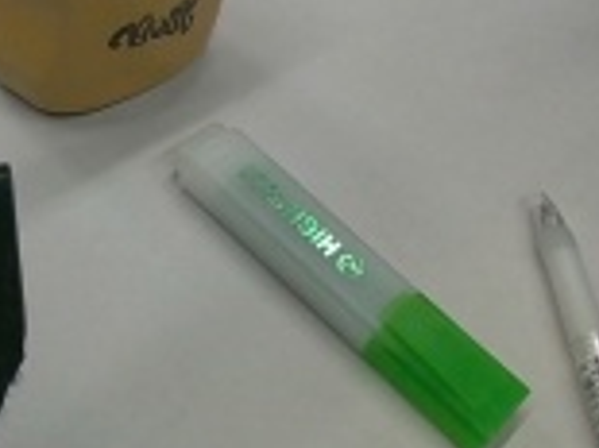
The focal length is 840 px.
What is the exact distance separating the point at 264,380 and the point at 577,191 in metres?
0.137

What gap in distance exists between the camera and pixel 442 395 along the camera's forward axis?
22.4cm

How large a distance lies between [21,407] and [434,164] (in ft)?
0.507

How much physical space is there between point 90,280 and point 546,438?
0.132 metres

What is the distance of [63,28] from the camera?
23.7 centimetres

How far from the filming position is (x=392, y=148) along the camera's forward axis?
28.9cm

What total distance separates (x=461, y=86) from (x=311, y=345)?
0.131 m

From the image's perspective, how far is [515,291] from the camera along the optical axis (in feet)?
0.863

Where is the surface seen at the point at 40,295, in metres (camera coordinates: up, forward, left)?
(-0.019, 0.228, 0.070)

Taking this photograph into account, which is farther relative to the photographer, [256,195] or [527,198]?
[527,198]

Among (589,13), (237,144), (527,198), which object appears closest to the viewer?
(237,144)

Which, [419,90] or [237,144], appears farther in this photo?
[419,90]

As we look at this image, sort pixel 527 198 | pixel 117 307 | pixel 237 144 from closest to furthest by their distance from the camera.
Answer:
pixel 117 307, pixel 237 144, pixel 527 198

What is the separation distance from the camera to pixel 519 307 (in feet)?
0.853

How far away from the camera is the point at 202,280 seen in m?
0.242

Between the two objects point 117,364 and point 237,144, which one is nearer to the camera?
point 117,364

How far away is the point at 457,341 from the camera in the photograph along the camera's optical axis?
0.230m

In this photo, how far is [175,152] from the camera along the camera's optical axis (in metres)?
0.267

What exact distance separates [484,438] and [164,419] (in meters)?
0.082

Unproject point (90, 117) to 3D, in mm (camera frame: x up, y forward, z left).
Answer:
(35, 269, 68)

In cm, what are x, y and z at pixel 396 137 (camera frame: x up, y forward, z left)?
(3.1, 29.2, -3.3)

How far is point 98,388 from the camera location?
0.216 metres

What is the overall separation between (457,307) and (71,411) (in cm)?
11.5
